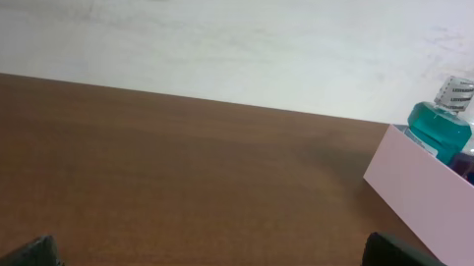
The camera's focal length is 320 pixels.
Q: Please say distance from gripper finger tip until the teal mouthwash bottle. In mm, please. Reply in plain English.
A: It's 393mm.
